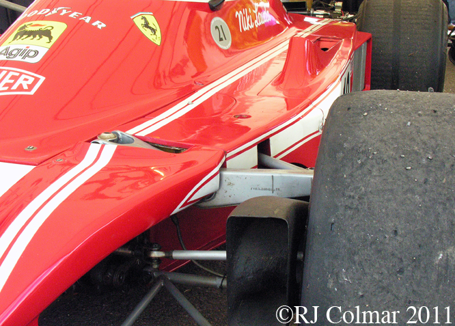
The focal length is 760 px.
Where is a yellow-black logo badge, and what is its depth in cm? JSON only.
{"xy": [37, 33], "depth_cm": 180.7}
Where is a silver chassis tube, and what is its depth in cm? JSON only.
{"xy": [190, 255], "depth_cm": 147.5}
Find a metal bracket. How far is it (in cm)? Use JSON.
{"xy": [259, 186], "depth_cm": 149.2}
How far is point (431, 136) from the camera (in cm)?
126.3
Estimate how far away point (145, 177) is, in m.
1.35
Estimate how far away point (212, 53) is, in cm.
205.9
